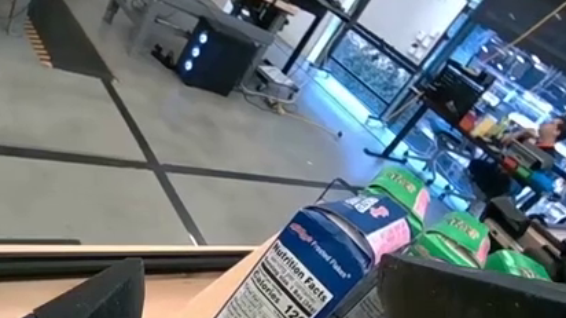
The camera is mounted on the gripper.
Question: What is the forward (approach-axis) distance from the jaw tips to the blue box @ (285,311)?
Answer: Still 85 millimetres.

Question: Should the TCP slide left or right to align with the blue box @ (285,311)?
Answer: Right, as far as I can tell.

